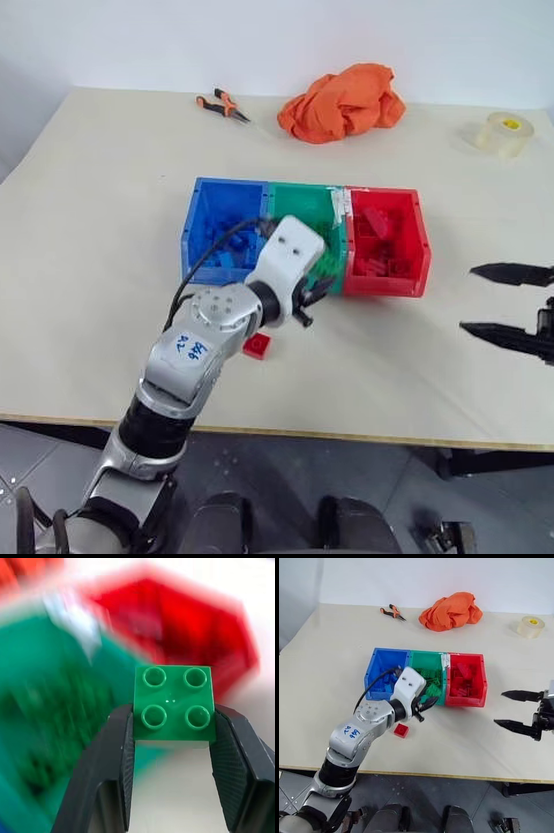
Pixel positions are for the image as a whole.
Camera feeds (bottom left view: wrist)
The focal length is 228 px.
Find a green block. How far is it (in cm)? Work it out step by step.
Location: (173, 703)
Edges: (133, 703), (213, 703)
Size in pixels = 213 − 133 = 80 px
True size ≈ 3.1 cm
Depth = focal length × true size / size in pixels = 228 × 3.1 / 80 = 8.8 cm
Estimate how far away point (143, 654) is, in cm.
18.6
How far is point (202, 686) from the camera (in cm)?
9.0
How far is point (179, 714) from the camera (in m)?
0.088
